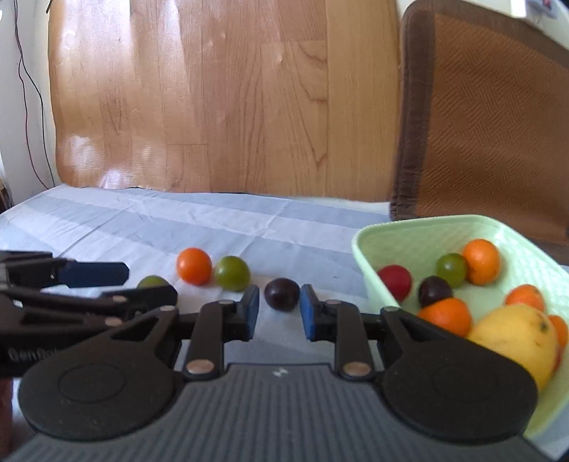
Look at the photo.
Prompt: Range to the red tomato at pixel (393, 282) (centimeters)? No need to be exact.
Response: 17 cm

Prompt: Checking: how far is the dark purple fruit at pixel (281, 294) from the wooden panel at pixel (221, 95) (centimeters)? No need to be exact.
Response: 30 cm

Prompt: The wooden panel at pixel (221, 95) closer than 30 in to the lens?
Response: Yes

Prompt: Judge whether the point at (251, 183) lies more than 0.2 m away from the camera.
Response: Yes

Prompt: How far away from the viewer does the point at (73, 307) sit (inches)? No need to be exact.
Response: 3 in

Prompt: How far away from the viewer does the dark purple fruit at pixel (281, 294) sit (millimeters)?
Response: 178 mm

